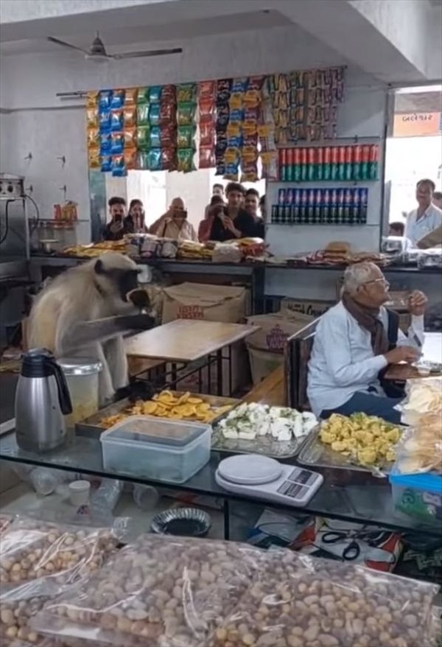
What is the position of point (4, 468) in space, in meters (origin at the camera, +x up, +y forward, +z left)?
(-0.59, 2.72, 0.89)

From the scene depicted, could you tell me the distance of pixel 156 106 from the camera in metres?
5.96

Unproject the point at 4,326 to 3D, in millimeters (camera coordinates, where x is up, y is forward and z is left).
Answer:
(-28, 7078, 2321)

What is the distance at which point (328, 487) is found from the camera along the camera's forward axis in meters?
1.67

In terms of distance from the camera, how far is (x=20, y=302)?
23.8ft

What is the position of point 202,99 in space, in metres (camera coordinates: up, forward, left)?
(1.98, 5.83, 0.16)

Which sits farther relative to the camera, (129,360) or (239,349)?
(239,349)

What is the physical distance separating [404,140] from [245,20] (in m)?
1.70

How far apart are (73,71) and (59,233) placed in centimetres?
165

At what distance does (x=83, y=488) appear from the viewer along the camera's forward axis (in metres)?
2.79

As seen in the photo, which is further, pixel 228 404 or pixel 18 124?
pixel 18 124

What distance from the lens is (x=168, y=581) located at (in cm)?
100

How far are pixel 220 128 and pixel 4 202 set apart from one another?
89.7 inches

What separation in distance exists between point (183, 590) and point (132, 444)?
2.62ft

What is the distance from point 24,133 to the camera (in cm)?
709

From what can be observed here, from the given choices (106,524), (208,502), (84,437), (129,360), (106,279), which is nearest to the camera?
(106,524)

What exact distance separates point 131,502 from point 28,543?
5.99ft

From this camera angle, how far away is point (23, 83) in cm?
698

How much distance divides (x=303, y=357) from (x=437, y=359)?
687mm

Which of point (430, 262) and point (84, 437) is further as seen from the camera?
point (430, 262)

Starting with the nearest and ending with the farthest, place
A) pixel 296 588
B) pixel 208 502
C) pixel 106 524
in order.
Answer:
pixel 296 588 → pixel 106 524 → pixel 208 502

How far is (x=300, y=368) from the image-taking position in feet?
11.7

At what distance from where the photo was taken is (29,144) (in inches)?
279
